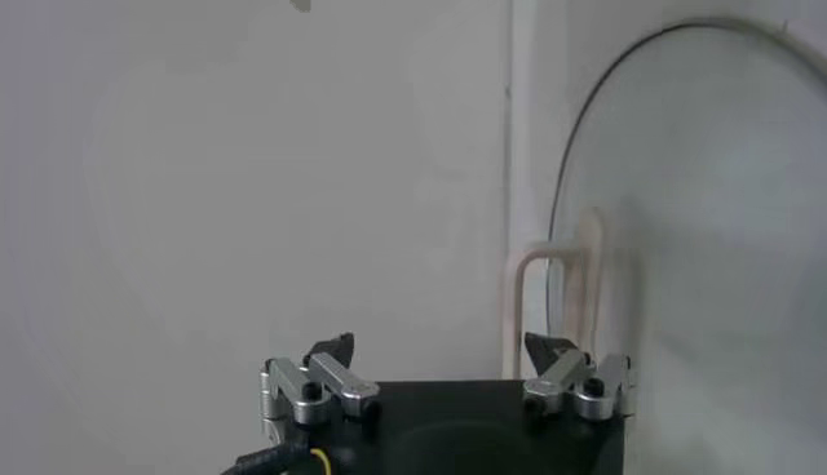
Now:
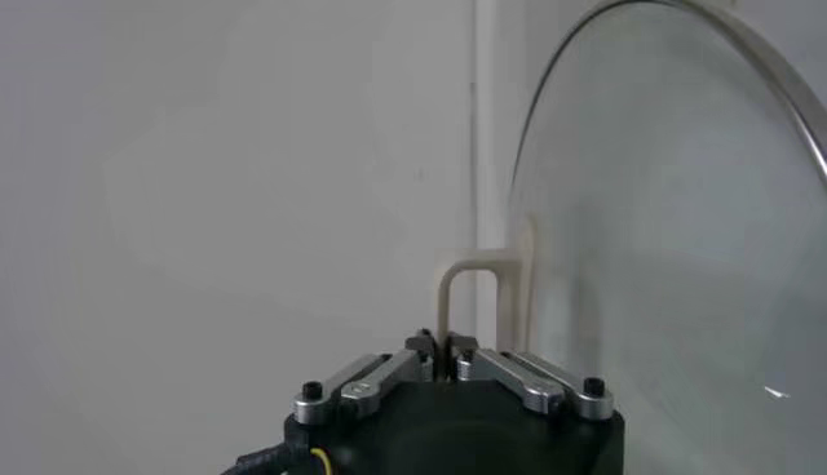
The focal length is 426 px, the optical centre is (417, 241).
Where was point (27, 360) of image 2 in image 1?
[85, 344]
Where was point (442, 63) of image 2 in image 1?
[478, 68]
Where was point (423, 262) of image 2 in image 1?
[456, 260]
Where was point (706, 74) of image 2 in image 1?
[758, 88]
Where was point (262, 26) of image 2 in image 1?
[308, 32]
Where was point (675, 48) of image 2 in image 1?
[727, 64]
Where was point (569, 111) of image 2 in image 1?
[616, 118]
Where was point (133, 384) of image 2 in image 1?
[179, 370]
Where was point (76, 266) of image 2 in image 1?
[130, 258]
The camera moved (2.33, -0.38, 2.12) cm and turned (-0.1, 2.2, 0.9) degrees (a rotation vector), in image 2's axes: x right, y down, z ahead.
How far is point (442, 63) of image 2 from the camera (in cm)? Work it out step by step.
Same point in image 1: (478, 68)
Lens distortion: small
Corrected for the turn = (478, 68) rotated by (0.1, -2.2, -0.9) degrees = (459, 67)
Shift in x = 459 − 442 = 17 px
Pixels from centre = 459 − 417 = 42 px
Depth = (focal length × move right − pixels from centre × move ahead) / shift = (426 × 2.33 − 42 × 2.12) / 17 = (992.58 − 89.04) / 17 = 903.54 / 17 = 53.1 cm
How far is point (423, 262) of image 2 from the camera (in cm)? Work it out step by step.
Same point in image 1: (456, 260)
Lens distortion: small
Corrected for the turn = (456, 260) rotated by (0.1, -2.2, -0.9) degrees = (440, 259)
Shift in x = 440 − 423 = 17 px
Pixels from centre = 440 − 417 = 23 px
Depth = (focal length × move right − pixels from centre × move ahead) / shift = (426 × 2.33 − 23 × 2.12) / 17 = (992.58 − 48.76) / 17 = 943.82 / 17 = 55.5 cm
